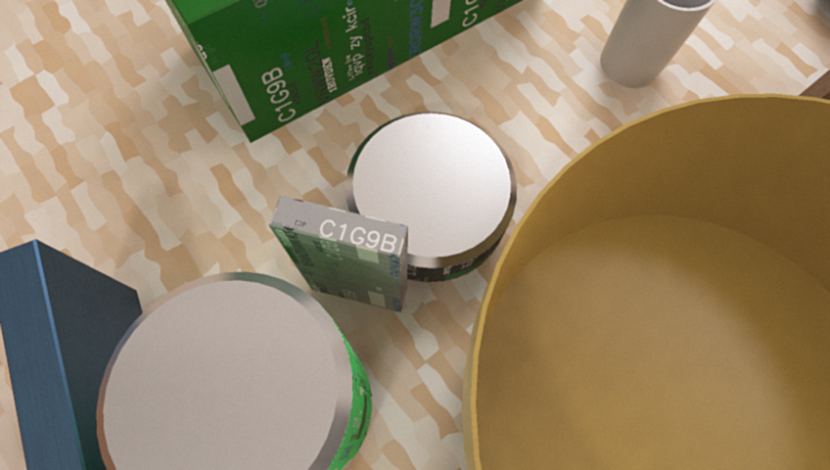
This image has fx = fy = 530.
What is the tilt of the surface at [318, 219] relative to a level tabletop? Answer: 0 deg.
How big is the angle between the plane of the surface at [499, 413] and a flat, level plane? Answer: 0 deg.
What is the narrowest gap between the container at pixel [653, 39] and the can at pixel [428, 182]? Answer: 9.8 cm.
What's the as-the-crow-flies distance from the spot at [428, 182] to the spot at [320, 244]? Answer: 8.3 cm.
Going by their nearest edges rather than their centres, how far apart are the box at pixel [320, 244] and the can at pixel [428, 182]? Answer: 0.5 cm.
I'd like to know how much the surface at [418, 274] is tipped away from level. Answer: 90 deg.
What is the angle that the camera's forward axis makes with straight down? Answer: 20 deg.
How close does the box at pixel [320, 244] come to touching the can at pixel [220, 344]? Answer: 1.9 cm.
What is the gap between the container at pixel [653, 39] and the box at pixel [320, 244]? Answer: 18.0 cm.
